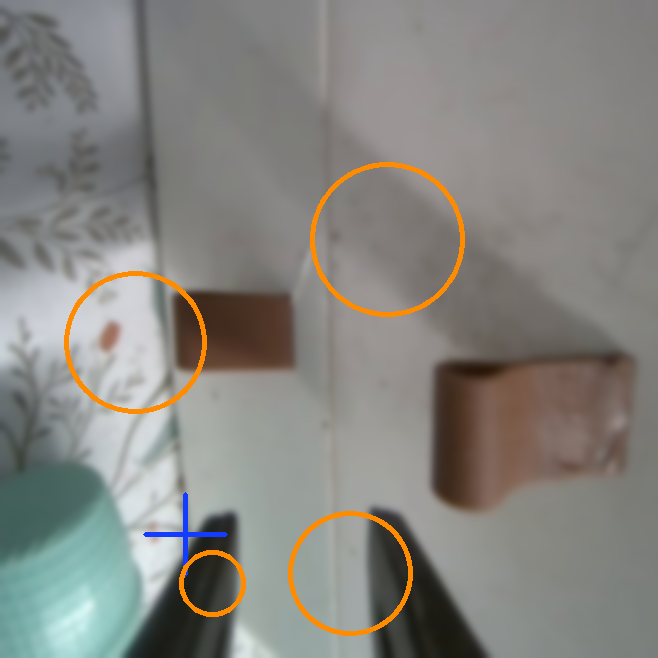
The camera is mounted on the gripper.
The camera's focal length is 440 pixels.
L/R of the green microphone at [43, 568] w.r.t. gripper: left
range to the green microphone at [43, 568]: 10 centimeters
